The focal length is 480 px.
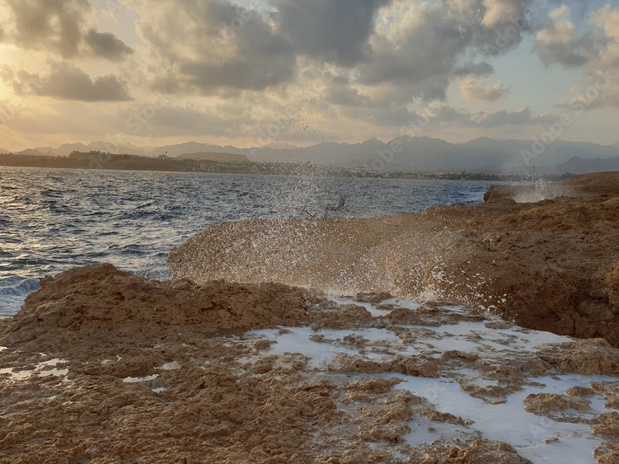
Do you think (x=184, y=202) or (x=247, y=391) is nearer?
(x=247, y=391)

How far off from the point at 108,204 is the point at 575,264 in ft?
107

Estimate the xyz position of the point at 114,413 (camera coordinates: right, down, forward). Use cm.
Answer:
(-139, 130, 353)

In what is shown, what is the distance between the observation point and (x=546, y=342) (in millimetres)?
4951

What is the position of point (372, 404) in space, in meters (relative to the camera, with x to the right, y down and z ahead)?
(0.48, 1.32, 3.63)

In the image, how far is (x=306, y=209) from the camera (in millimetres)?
32622

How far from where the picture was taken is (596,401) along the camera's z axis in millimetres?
3637

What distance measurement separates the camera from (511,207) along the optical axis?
1519cm

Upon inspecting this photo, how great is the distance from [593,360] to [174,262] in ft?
37.3

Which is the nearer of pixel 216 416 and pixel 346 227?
pixel 216 416

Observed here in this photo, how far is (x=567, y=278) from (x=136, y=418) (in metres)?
6.02

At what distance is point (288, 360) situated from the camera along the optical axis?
4556mm

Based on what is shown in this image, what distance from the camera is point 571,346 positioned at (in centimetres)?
467

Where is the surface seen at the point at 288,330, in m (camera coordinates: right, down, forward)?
(-0.24, 1.13, 5.53)

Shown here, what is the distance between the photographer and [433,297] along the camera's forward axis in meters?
7.39

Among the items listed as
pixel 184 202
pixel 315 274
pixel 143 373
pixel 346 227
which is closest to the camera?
pixel 143 373

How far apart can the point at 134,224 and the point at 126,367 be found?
800 inches

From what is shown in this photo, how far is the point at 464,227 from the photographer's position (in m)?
11.7

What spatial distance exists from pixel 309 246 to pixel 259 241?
1661 mm

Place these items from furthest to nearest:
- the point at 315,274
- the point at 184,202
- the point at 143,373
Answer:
the point at 184,202, the point at 315,274, the point at 143,373

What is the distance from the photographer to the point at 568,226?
903 centimetres

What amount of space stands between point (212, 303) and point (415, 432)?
3.52 meters

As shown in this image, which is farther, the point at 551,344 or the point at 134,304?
the point at 134,304
